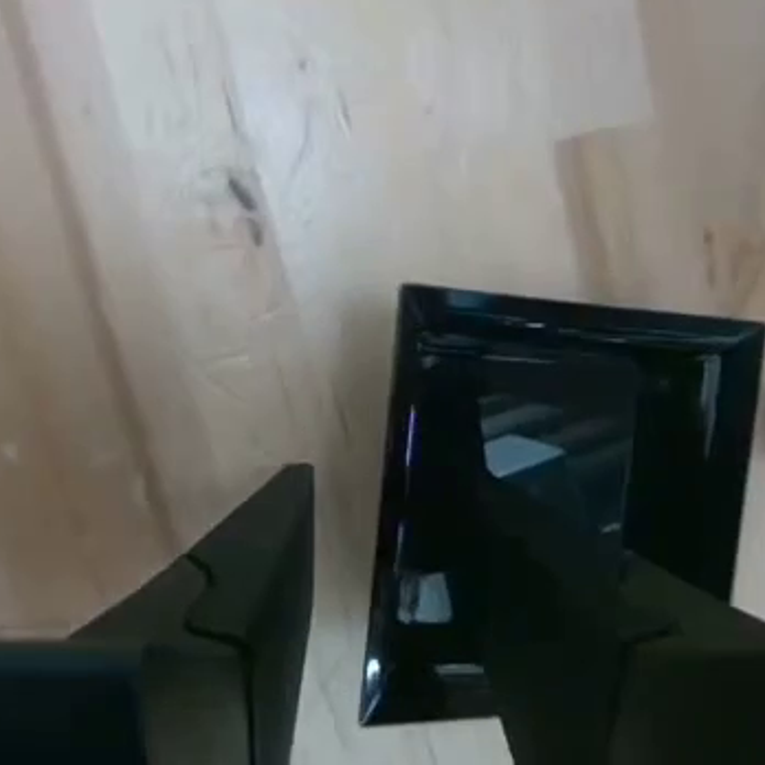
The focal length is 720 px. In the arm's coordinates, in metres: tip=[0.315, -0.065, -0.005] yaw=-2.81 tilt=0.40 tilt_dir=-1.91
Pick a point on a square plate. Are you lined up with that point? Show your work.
Square plate: pixel (568, 491)
Spot straight below the gripper: (386, 495)
Offset right in the image ≈ 0.026 m
Offset up in the image ≈ 0.002 m
Image right, in the arm's axes = (cos(yaw), sin(yaw)) = (cos(-2.81), sin(-2.81)) = (-0.946, -0.326)
Image up, in the arm's axes = (-sin(yaw), cos(yaw)) = (0.326, -0.946)
Move = offset right · image right + offset up · image up = 0.026 · (-0.946, -0.326) + 0.002 · (0.326, -0.946) = (-0.024, -0.010) m
Goal = tip + move = (0.315, -0.065) + (-0.024, -0.010) = (0.291, -0.075) m
Length of the move = √((-0.024)² + (-0.010)²) = 0.026 m
Lined up (within 0.02 m)? 0.026 ≥ 0.02, so no
